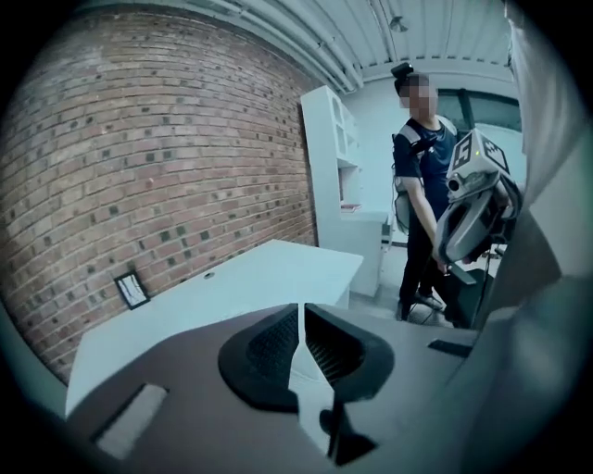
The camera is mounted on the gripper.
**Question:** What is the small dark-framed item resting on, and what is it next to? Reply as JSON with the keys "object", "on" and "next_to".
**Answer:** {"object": "small dark-framed item", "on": "white desk", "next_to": "brick wall"}

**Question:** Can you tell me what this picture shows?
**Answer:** A wide-angle view from a gripper camera shows a room with a brick wall, a white desk, a tall white cabinet and a standing person holding a device with square markers, with the black gripper fingers in the foreground.

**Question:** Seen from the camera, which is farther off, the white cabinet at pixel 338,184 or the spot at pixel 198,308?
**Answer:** The farther one is the white cabinet at pixel 338,184.

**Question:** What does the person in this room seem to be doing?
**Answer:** The person seems to be holding and handling a bulky grey and white device with black-and-white square markers on it.

